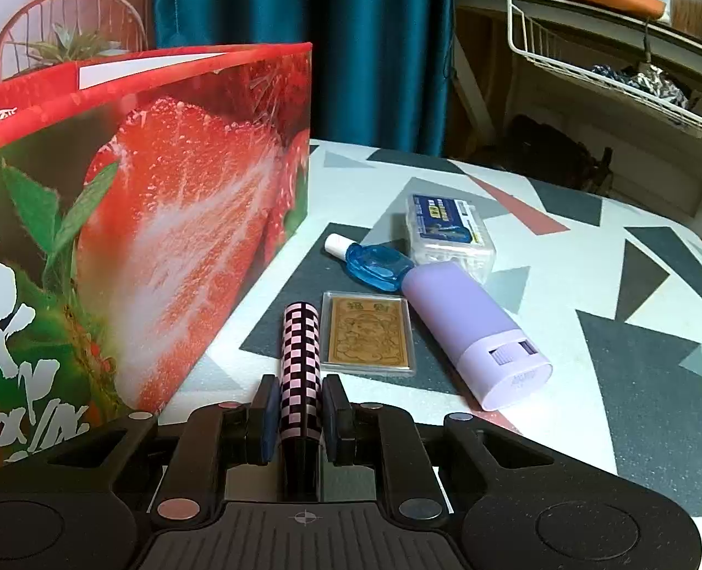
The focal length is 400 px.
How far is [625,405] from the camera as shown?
0.181m

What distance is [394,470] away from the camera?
0.223 feet

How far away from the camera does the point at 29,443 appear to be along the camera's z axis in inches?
3.21

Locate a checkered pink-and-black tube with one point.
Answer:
[301,357]

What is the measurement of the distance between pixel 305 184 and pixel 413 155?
232 mm

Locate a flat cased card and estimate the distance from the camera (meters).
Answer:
[368,337], 0.208 meters

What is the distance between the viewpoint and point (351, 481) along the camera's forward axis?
0.136 m

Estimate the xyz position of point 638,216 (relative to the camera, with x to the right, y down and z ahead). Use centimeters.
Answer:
(36.1, -8.5, 41.4)

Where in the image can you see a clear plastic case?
(449,233)

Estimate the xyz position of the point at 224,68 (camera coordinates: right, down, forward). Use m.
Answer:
(-0.049, -0.090, 0.147)

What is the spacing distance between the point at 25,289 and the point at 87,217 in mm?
28

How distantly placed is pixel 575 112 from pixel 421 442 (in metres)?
1.134

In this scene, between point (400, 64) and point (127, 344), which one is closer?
point (127, 344)

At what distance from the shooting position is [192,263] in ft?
0.522

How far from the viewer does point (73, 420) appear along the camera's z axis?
0.329 feet

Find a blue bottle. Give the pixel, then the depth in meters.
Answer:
(374, 263), 0.248 meters

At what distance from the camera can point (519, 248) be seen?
12.05 inches

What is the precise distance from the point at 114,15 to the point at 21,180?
3.556 feet

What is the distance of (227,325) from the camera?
0.208 m

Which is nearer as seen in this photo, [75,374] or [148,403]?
[75,374]

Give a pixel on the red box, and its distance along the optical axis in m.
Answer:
(99, 249), 0.102 m

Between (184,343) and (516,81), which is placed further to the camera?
(516,81)

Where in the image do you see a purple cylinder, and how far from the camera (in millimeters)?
(471, 328), 190 millimeters
